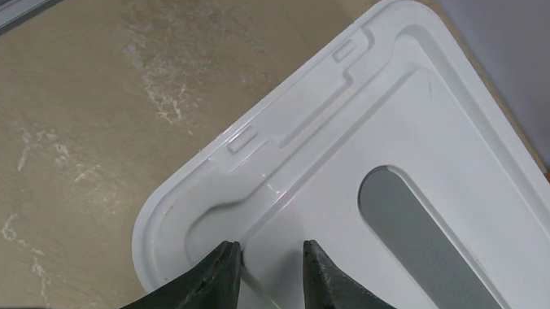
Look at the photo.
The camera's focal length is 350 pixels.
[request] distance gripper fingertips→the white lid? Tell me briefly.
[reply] 89 millimeters away.
